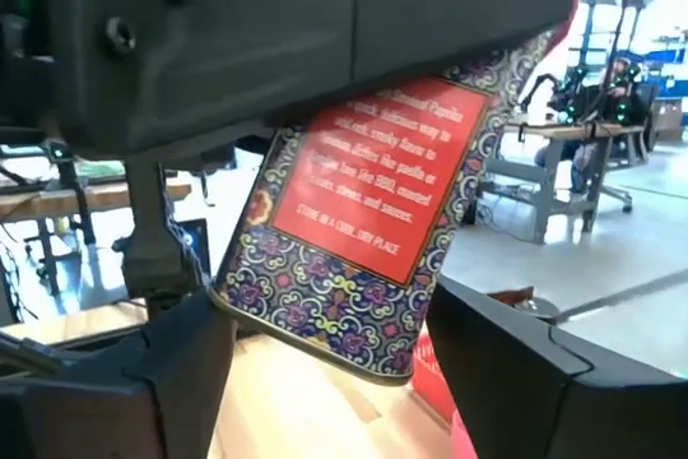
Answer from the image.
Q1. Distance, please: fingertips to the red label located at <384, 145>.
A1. 1.9 inches.

